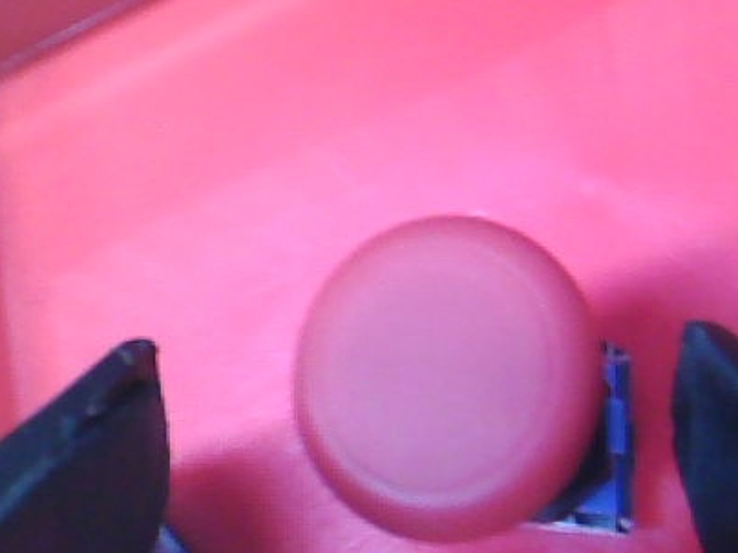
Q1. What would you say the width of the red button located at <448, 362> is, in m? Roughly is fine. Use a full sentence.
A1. The red button located at <448, 362> is approximately 0.04 m in width.

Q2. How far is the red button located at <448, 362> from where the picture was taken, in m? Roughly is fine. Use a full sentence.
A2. Relative to the camera, the red button located at <448, 362> sits at a depth of 0.11 m.

